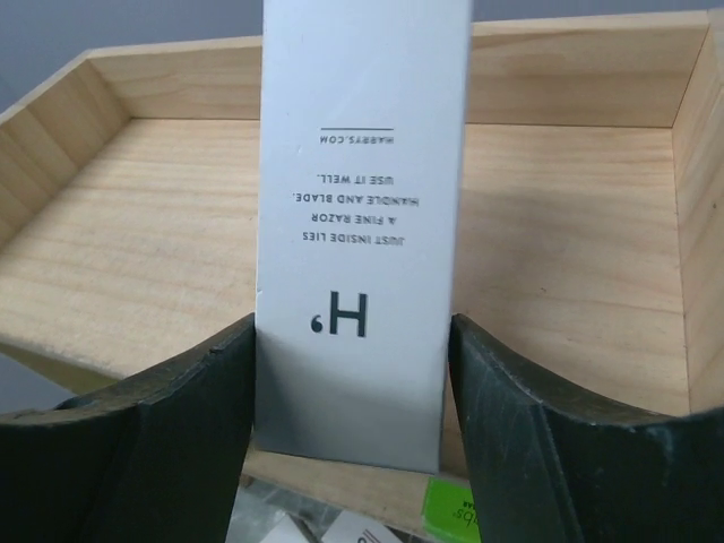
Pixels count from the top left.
Q1. Quick sanity check: the box @ (x=362, y=204) more than 0.16m out from the camera?
A1. Nope.

Q2. Work out which of point (x=103, y=294) and point (x=372, y=523) is closer to the camera.
A2. Point (x=103, y=294).

Q3. Hey, which is nearer the camera, point (x=438, y=302) or point (x=619, y=220)?
A3. Point (x=438, y=302).

Q4. depth of point (x=160, y=265)
A4. About 0.238m.

